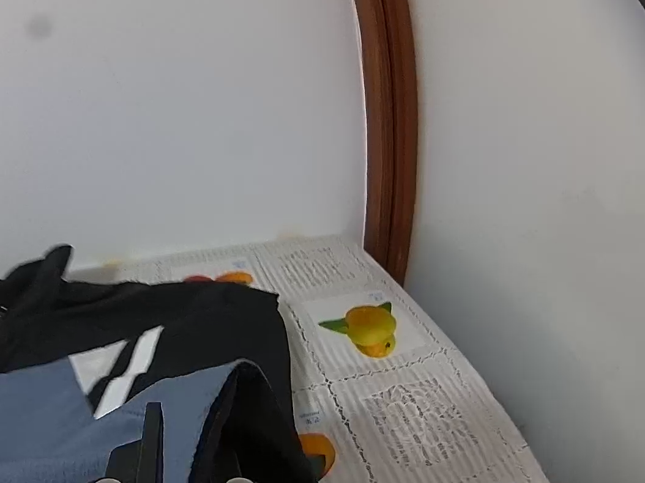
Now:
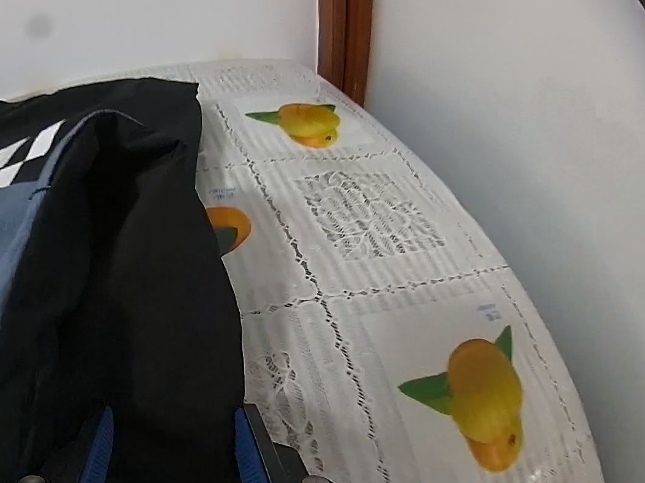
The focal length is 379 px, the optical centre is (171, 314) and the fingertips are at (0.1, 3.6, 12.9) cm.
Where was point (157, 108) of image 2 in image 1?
[246, 323]
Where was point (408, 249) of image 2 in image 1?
[450, 453]
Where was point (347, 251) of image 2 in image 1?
[406, 465]
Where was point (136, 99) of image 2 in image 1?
[225, 310]
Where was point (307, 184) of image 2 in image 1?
[374, 402]
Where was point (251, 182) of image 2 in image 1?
[330, 404]
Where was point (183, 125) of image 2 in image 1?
[273, 347]
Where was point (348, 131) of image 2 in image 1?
[403, 333]
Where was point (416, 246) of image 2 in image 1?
[456, 449]
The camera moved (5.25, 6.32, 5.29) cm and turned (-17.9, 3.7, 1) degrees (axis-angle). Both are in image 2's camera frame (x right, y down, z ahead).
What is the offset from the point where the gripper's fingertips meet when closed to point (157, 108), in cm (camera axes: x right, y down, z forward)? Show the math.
In image 1: (246, 323)
Lens distortion: too large to triangulate
Depth by eye ≈ 26.5 cm
Right of the camera ≈ -1.1 cm
Down from the camera ≈ -16.2 cm
From the fingertips = (right, down, depth) - fingertips = (-1.1, -16.2, 26.5) - (0.1, 3.6, 12.9) = (-1.2, -19.8, 13.6) cm
Is that point where the fingertips would close? no
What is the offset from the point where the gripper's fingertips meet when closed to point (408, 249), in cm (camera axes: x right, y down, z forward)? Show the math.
In image 1: (450, 453)
Lens distortion: too large to triangulate
Depth by eye ≈ 17.4 cm
Right of the camera ≈ 12.9 cm
Down from the camera ≈ -3.5 cm
From the fingertips = (right, down, depth) - fingertips = (12.9, -3.5, 17.4) - (0.1, 3.6, 12.9) = (12.8, -7.1, 4.5) cm
Is that point where the fingertips would close? no
